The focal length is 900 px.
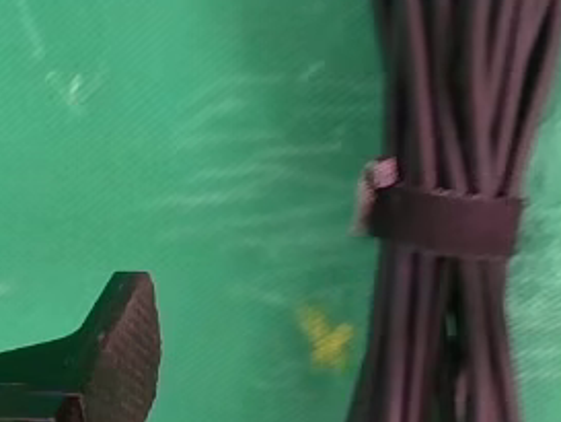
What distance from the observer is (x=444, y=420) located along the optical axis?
17.9cm

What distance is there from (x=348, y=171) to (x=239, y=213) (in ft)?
0.086

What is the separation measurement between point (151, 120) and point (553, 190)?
0.089 metres

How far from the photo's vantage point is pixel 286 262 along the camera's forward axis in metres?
0.202

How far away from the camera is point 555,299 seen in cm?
19.1

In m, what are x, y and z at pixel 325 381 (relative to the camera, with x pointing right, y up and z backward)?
(0.011, -0.040, -0.207)

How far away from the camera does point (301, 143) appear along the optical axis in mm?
196

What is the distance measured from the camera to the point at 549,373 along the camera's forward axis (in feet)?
0.639

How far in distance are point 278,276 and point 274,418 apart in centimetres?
3.5

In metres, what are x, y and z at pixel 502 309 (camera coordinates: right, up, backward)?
(0.044, -0.019, -0.171)

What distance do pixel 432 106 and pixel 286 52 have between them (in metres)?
0.041

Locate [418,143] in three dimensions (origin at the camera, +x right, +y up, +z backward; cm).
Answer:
(2.6, 1.3, -16.7)

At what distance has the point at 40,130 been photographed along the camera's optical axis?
208mm

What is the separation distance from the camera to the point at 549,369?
0.638 ft

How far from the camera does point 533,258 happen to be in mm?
190

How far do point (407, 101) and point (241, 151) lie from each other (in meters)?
0.045

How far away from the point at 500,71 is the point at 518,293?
0.054 meters

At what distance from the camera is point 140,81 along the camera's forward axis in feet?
0.659
